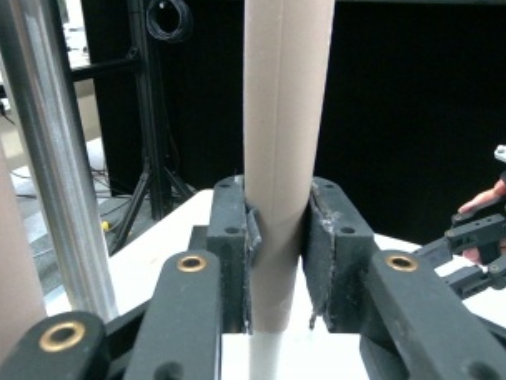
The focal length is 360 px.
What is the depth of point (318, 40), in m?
0.07
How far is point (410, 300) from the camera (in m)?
0.06
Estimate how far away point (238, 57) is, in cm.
133.4
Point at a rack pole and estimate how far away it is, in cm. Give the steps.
Pixel: (49, 147)
Edge pixels: (28, 154), (82, 140)
Apparent size = sqrt((82 - 28)^2 + (154 - 140)^2) = 56 px
Physical size: about 1.6 cm
Depth = focal length * physical size / apparent size = 360 * 1.6 / 56 = 10.3 cm
